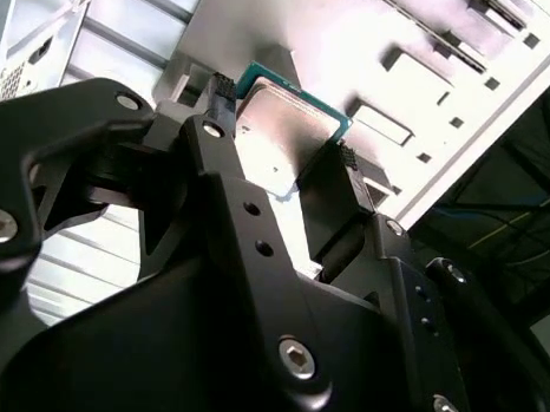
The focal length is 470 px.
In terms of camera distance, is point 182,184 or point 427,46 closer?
point 182,184

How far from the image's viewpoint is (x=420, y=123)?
0.400m

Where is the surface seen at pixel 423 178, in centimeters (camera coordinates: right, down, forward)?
(13.6, -2.5, 44.3)

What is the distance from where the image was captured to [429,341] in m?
0.089

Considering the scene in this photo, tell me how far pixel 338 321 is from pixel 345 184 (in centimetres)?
6.1

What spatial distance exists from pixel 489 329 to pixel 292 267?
0.060m

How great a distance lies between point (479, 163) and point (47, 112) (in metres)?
1.447

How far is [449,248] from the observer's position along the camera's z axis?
5.185 ft

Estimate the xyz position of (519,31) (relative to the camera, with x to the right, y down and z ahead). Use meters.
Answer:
(0.170, -0.122, 0.339)

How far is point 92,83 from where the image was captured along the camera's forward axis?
0.107 meters

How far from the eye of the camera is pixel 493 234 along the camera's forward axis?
156.5cm

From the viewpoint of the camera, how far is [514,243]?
160.0cm

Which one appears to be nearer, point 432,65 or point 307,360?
point 307,360

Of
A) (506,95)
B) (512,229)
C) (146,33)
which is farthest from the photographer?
(512,229)

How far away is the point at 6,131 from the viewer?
79 mm

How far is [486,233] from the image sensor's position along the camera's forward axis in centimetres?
155.8

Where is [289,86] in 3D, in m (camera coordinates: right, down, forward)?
(0.004, -0.036, 0.145)

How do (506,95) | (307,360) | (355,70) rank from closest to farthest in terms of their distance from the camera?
1. (307,360)
2. (355,70)
3. (506,95)

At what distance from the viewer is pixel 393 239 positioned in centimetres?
12.3

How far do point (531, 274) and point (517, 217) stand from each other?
28.5 cm

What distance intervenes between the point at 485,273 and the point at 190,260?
1.730m

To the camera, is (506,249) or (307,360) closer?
(307,360)

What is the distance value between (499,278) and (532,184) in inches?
15.22
